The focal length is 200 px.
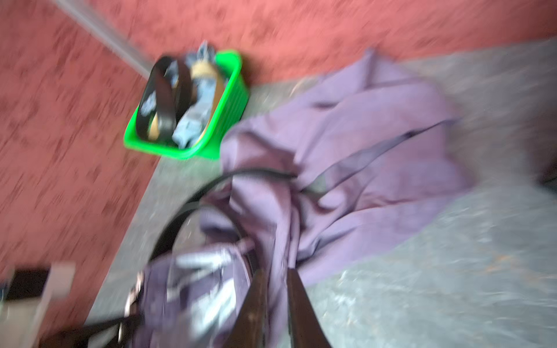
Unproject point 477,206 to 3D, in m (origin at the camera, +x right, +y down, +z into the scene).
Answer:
(0.256, 0.041, 0.246)

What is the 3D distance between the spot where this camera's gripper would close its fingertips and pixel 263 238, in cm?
21.1

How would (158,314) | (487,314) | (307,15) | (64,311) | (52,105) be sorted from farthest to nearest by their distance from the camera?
(64,311) > (52,105) > (307,15) > (158,314) > (487,314)

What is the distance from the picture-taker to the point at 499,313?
207 mm

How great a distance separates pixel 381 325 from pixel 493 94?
34.1cm

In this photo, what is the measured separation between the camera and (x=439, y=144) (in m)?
0.29

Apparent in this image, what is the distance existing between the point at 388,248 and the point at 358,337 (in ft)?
0.37

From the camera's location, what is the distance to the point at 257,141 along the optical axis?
0.41 meters

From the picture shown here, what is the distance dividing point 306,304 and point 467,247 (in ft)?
0.92

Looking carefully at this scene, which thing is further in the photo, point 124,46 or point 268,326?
point 124,46

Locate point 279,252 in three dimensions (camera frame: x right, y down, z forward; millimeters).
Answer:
(7, 110, 285)

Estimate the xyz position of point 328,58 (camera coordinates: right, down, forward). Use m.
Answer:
(0.115, -0.226, 0.418)

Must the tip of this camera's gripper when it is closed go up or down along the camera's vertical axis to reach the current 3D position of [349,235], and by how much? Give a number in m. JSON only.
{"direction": "down", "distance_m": 0.037}

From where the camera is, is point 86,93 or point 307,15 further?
point 86,93

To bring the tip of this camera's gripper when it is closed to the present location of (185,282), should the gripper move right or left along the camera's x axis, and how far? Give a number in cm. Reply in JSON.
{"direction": "left", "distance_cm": 13.7}

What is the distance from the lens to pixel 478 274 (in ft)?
0.73

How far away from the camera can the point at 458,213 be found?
0.826 ft

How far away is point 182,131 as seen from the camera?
0.43m

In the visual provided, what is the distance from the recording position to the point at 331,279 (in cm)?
29.0

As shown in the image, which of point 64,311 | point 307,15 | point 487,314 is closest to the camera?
point 487,314

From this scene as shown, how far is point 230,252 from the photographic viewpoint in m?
0.27

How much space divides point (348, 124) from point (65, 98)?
0.69 m

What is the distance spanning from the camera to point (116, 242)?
0.62m

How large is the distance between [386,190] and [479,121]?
0.15 meters

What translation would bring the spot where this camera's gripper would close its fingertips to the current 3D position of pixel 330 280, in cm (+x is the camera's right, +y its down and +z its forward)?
(8.2, 10.0, 19.5)

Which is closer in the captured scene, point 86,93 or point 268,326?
point 268,326

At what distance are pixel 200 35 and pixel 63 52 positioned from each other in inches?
14.40
